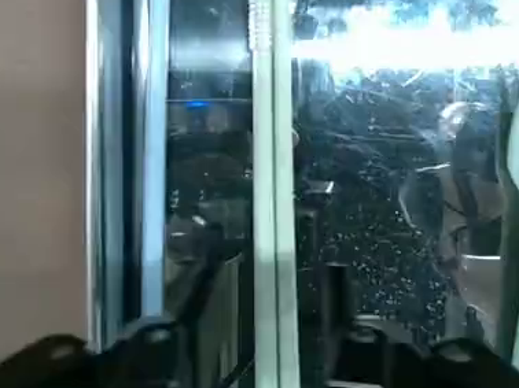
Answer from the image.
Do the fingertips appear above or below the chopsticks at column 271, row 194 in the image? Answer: Below.
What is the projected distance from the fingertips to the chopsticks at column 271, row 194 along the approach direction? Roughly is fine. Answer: 2 centimetres.
